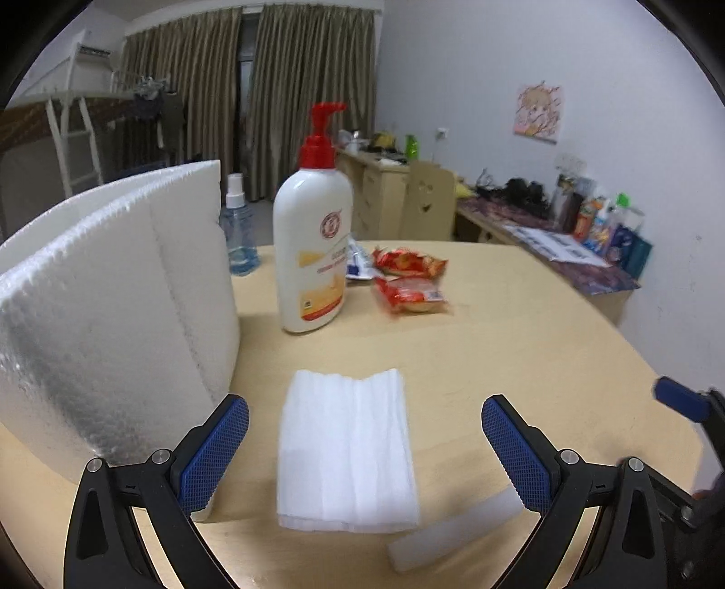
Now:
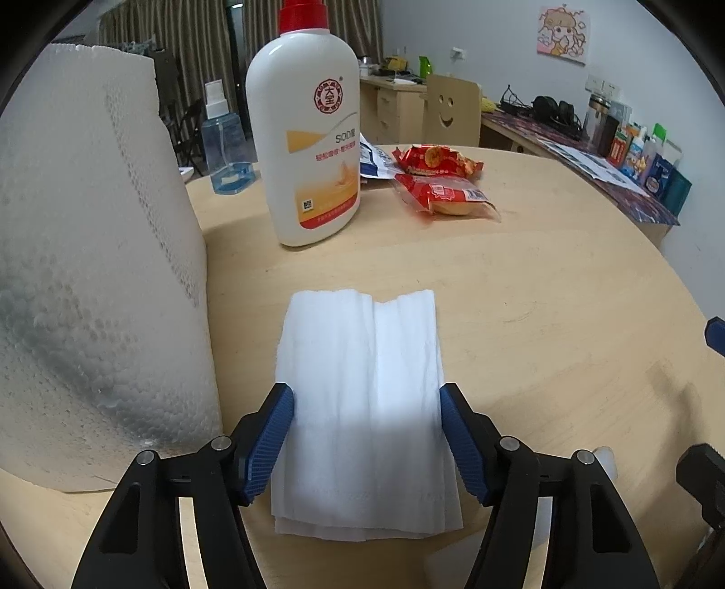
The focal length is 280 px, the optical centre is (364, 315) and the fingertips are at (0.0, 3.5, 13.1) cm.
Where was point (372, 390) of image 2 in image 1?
[351, 440]
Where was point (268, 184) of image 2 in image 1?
[280, 285]
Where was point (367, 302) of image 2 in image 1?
[347, 378]
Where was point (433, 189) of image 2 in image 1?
[400, 293]
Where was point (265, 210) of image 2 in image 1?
[273, 301]
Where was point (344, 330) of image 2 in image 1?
[332, 400]
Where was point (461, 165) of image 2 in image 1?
[426, 268]
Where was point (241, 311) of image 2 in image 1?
[255, 378]
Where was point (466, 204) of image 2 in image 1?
[425, 303]
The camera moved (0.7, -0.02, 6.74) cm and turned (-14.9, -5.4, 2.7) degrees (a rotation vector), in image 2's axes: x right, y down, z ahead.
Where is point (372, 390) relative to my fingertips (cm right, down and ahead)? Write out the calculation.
Same point in image 1: (351, 440)
Lens distortion: too large to triangulate
Estimated depth ~ 11.7 cm
Right of the camera = (x - centre x) * depth / focal length = (372 - 364) * 11.7 / 280 = 0.3 cm
Down from the camera = (y - centre y) * depth / focal length = (390 - 315) * 11.7 / 280 = 3.1 cm
Offset = (right, down, depth) - fingertips = (0.3, 3.1, 11.7) - (0.0, 3.5, 13.1) = (0.3, -0.4, -1.4) cm
Between the fingers? yes
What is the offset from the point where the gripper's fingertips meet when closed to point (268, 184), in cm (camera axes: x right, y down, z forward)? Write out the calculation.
Same point in image 1: (280, 285)
Lens distortion: too large to triangulate
Estimated depth ~ 14.7 cm
Right of the camera ~ -5.8 cm
Down from the camera ~ -7.8 cm
Offset = (right, down, depth) - fingertips = (-5.8, -7.8, 14.7) - (0.0, 3.5, 13.1) = (-5.8, -11.3, 1.6) cm
Between the fingers? no
